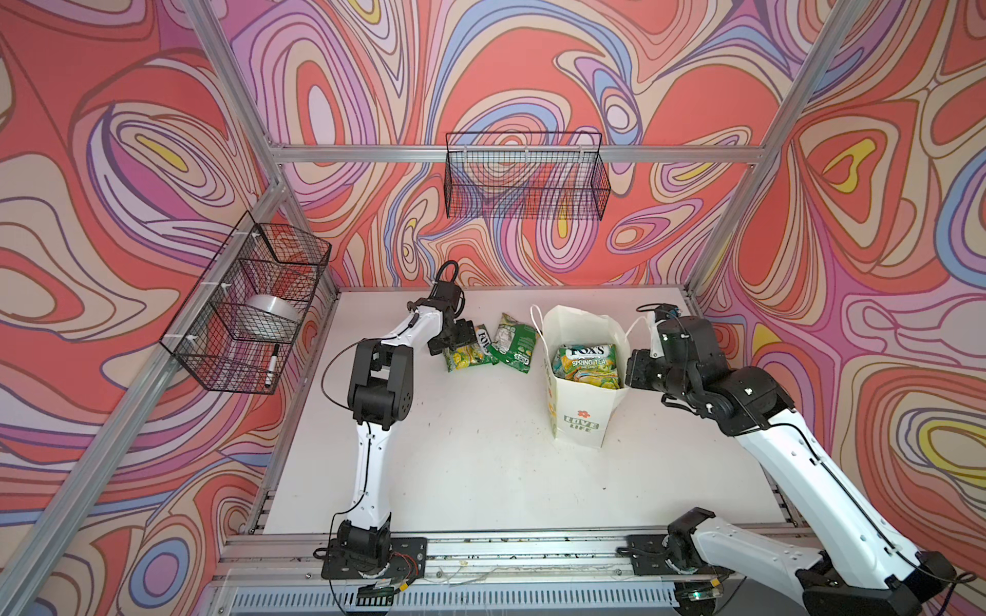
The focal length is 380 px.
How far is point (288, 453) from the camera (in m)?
0.89
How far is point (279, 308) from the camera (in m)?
0.74
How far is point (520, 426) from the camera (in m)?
0.93
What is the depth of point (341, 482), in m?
0.64
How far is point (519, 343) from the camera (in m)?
1.05
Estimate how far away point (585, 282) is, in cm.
128.1
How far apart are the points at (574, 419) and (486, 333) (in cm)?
39.6
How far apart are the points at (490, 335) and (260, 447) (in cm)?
63.9
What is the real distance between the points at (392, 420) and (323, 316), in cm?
73.9
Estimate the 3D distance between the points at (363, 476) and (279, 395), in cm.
49.2
